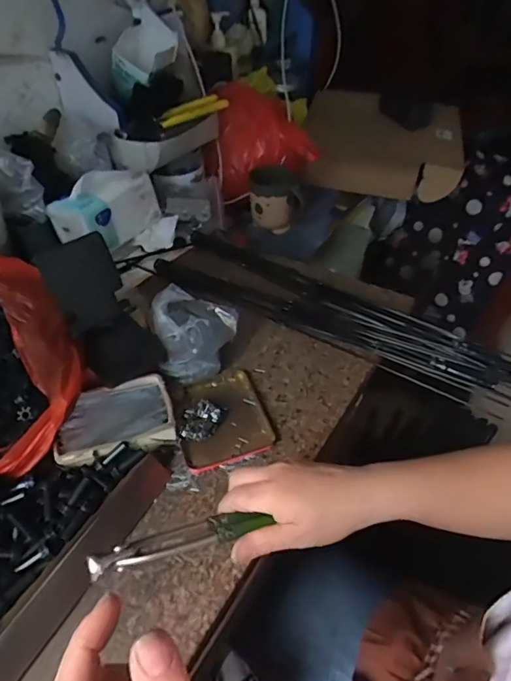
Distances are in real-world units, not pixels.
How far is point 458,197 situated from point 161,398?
1.01m

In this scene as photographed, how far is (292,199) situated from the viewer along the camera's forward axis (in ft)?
3.08

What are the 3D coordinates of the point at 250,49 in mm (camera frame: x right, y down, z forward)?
(-12, -693, 1224)

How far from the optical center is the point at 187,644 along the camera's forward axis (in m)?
0.43

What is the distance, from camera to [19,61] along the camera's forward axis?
0.81 m

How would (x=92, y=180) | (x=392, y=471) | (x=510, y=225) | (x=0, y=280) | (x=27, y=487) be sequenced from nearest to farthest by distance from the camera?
1. (x=392, y=471)
2. (x=27, y=487)
3. (x=0, y=280)
4. (x=92, y=180)
5. (x=510, y=225)

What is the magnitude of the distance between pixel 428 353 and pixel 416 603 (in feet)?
0.97

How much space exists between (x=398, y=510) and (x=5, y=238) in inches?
25.19

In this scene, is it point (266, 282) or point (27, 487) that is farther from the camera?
point (266, 282)

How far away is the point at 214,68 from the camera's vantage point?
1.00 m

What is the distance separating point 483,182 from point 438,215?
0.13 meters

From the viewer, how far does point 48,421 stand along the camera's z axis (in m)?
0.51

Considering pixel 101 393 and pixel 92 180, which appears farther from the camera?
pixel 92 180

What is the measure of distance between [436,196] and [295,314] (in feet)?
1.70

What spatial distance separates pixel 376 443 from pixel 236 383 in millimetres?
760

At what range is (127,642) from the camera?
17.11 inches

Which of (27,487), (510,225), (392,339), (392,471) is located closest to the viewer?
(392,471)

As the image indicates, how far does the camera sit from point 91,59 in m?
0.86

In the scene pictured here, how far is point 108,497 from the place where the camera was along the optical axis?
50.8cm

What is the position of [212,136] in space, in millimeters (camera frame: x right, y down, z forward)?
(-77, -361, 912)

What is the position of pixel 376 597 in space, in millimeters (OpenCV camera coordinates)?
(142, 304, 607)

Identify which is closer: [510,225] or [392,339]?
[392,339]

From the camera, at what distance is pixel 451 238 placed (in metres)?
1.33
